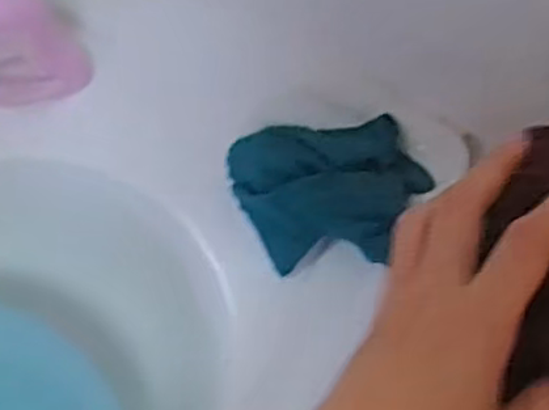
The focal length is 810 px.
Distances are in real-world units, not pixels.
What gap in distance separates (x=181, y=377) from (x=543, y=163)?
1.257 feet

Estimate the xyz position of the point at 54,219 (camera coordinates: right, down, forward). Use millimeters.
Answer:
(-173, 11, 654)

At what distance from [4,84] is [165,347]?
0.748 ft

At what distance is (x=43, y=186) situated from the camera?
653mm

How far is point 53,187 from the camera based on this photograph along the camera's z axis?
654mm

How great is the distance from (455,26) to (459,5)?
1.5 cm

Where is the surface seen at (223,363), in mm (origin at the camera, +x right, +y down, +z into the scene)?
(-35, 112, 580)

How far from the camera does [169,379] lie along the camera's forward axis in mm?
632

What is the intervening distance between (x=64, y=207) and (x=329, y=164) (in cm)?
22.8

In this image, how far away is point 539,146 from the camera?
33.7 centimetres

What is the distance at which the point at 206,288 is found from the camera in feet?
1.972

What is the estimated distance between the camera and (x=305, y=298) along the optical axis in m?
0.572

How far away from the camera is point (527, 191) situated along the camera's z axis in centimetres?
31.3

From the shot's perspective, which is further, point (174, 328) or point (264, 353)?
point (174, 328)

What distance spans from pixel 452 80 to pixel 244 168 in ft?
0.533

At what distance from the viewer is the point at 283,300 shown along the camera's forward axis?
0.573 meters

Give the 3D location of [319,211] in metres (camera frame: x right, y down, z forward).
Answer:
(0.031, 0.005, 0.553)

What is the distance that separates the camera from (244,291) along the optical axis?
1.892ft

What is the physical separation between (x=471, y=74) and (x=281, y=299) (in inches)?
8.19
